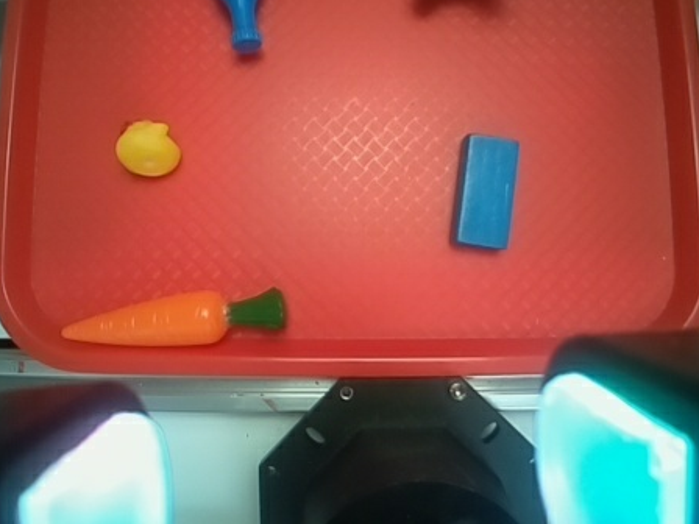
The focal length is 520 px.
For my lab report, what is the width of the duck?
I'd put it at 34 mm.
